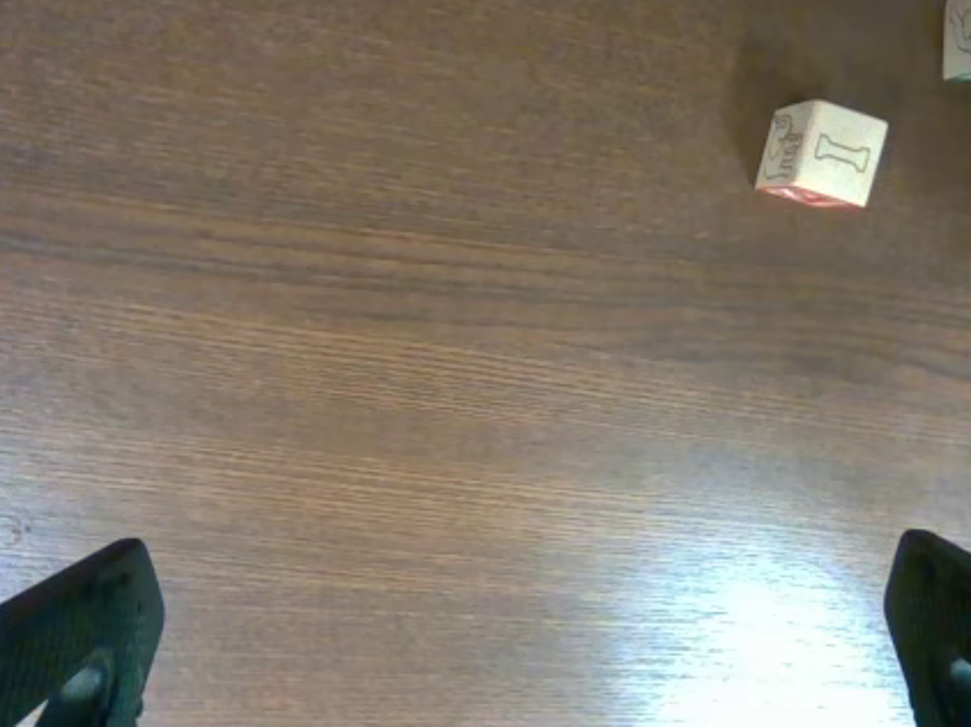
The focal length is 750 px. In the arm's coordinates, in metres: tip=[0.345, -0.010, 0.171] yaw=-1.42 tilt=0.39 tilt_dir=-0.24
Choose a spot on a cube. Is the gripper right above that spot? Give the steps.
Cube: pixel (827, 139)
Going straight down, the gripper lands at: (448, 358)
Offset right in the image ≈ 0.127 m
Offset up in the image ≈ 0.080 m
Image right, in the arm's axes = (cos(yaw), sin(yaw)) = (cos(-1.42), sin(-1.42)) = (0.150, -0.989)
Image up, in the arm's axes = (-sin(yaw), cos(yaw)) = (0.989, 0.150)
Move = offset right * image right + offset up * image up = 0.127 * (0.150, -0.989) + 0.080 * (0.989, 0.150) = (0.098, -0.114) m
Goal = tip + move = (0.345, -0.010) + (0.098, -0.114) = (0.443, -0.124) m
Length of the move = sqrt(0.098^2 + (-0.114)^2) = 0.150 m
Lined up (within 0.02 m)? 0.150 >= 0.02, so no
